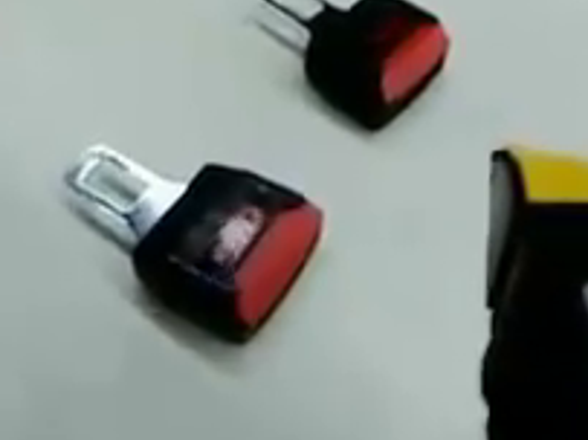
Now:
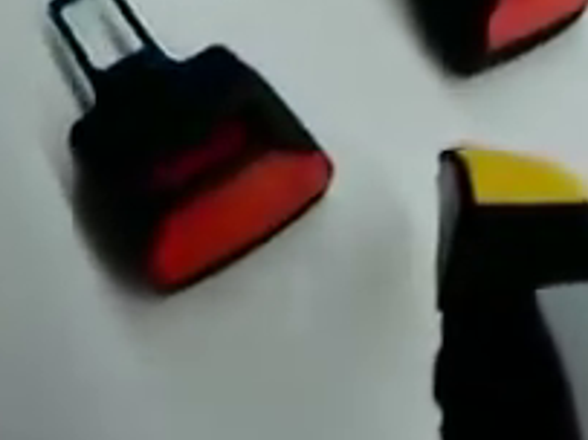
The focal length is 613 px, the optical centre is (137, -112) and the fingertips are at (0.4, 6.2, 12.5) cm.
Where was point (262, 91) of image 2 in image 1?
[254, 180]
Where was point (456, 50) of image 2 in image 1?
[364, 114]
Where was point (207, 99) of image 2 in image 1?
[218, 198]
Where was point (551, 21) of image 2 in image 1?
[422, 75]
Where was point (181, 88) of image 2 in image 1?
[194, 199]
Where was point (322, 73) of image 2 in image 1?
[279, 163]
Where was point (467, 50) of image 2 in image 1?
[373, 111]
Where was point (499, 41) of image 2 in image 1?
[391, 99]
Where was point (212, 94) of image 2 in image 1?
[220, 193]
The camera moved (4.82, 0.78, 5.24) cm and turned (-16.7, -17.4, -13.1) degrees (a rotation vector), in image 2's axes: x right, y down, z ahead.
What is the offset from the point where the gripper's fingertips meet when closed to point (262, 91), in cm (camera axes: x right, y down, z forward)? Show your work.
Match in image 1: (254, 180)
Lens distortion: significant, but it mostly cancels in the depth
Corrected for the turn = (254, 180) rotated by (16.7, 17.4, 13.1) degrees = (390, 38)
Parallax in x = 390 − 262 = 128 px
Pixels from centre = 390 − 137 = 253 px
Depth = (focal length × move right − pixels from centre × move ahead) / parallax = (613 × 4.82 − 253 × 5.24) / 128 = (2954.66 − 1325.72) / 128 = 1628.94 / 128 = 12.7 cm
Right of the camera ≈ 2.7 cm
Down from the camera ≈ 4.4 cm
From the fingertips = (right, down, depth) − fingertips = (2.7, 4.4, 12.7) − (0.4, 6.2, 12.5) = (2.3, -1.8, 0.2) cm
If I closed now, would that point be between the fingertips? maybe
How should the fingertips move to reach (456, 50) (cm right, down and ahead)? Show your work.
Match in image 1: (364, 114)
Lens distortion: too large to triangulate
Estimated depth ≈ 14.9 cm
Right of the camera ≈ 8.8 cm
Down from the camera ≈ 4.5 cm
From the fingertips = (right, down, depth) − fingertips = (8.8, 4.5, 14.9) − (0.4, 6.2, 12.5) = (8.4, -1.7, 2.4) cm
If I closed now, would that point be between the fingertips? no
